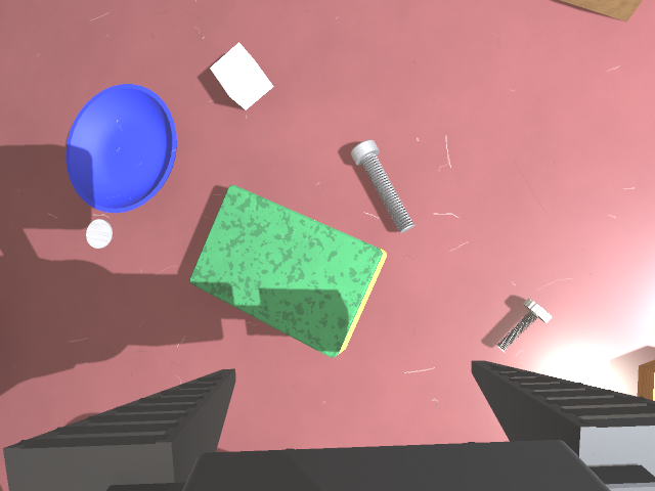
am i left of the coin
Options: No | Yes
No
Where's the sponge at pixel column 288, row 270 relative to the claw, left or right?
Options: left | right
left
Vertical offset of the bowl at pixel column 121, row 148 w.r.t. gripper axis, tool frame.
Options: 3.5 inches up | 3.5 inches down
3.5 inches up
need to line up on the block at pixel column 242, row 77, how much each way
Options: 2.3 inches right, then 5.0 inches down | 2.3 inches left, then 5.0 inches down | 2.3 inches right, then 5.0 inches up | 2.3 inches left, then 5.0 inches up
2.3 inches left, then 5.0 inches up
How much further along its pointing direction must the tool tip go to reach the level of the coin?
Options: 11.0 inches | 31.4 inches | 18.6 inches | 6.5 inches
6.5 inches
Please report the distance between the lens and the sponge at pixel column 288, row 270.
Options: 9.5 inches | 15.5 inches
9.5 inches
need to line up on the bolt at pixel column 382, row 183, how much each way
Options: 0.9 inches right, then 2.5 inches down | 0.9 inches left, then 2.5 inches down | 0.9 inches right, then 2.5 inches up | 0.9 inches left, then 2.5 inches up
0.9 inches right, then 2.5 inches up
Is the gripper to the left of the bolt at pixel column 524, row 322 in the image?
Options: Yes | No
Yes
